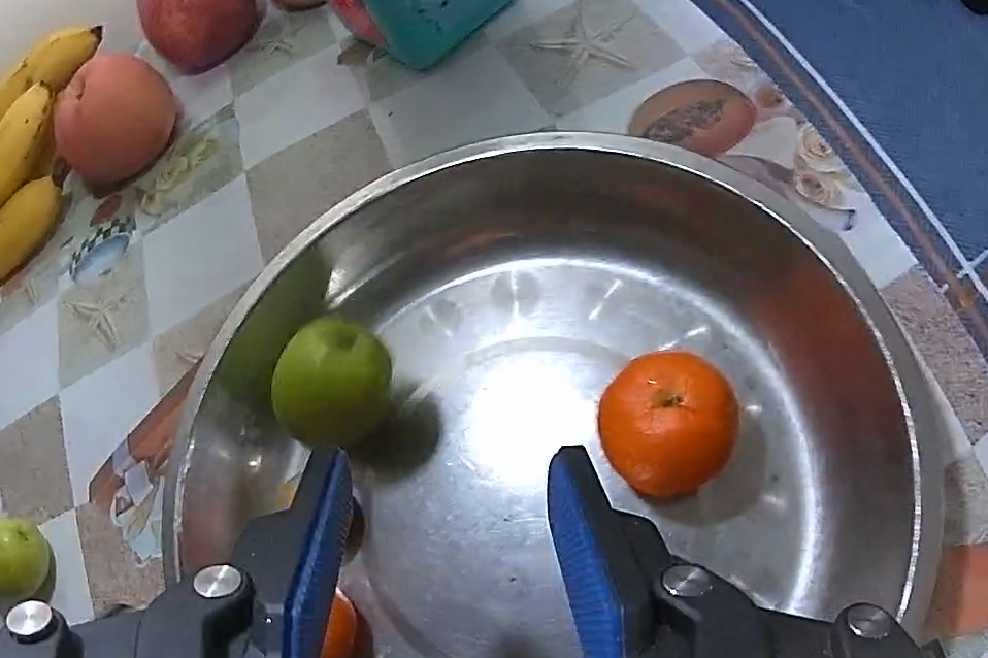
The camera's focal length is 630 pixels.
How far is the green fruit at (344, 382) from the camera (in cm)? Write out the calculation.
True size ≈ 4.0 cm
Edge pixels: (270, 382), (392, 382)
Size in pixels = 392 − 270 = 122 px
Distance = focal length × true size ÷ size in pixels = 630 × 4.0 ÷ 122 = 20.7 cm
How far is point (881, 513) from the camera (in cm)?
13.3
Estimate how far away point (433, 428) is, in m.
0.21
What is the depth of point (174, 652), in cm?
6.5
